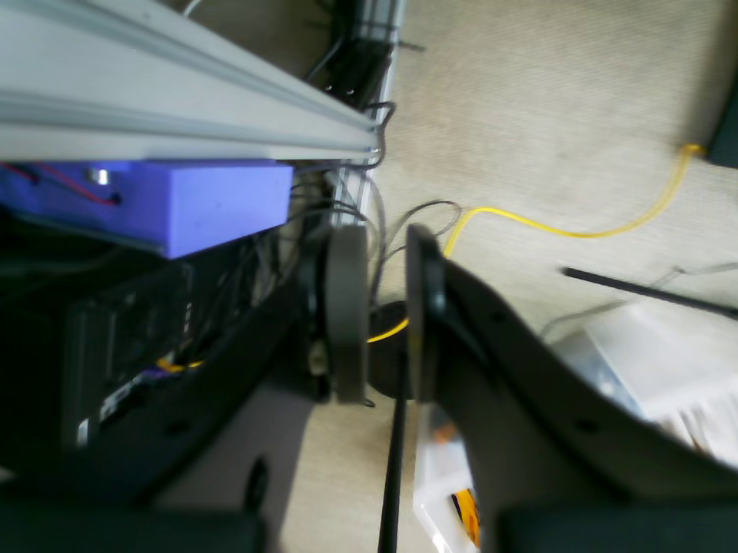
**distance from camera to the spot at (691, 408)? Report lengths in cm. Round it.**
57

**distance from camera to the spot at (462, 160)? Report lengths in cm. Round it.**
72

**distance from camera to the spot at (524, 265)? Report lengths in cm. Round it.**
76

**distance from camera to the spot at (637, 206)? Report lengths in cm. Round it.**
70

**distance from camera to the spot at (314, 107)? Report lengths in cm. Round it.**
35

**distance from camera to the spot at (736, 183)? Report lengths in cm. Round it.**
67

